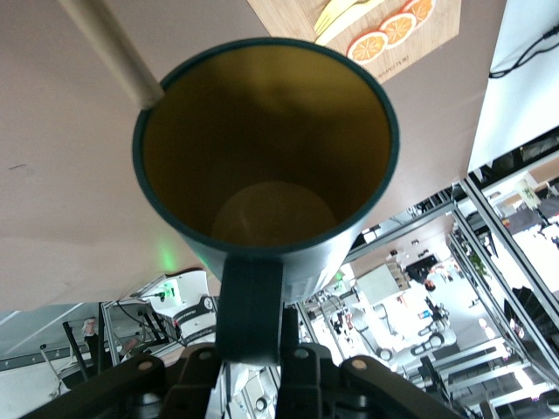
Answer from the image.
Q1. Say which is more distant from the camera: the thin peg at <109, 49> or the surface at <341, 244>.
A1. the surface at <341, 244>

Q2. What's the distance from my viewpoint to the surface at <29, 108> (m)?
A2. 0.37 m

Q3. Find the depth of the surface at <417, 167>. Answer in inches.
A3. 43 in

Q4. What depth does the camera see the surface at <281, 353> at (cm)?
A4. 12 cm

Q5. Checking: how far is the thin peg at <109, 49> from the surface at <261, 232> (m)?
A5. 0.12 m

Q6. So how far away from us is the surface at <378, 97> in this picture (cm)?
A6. 11 cm

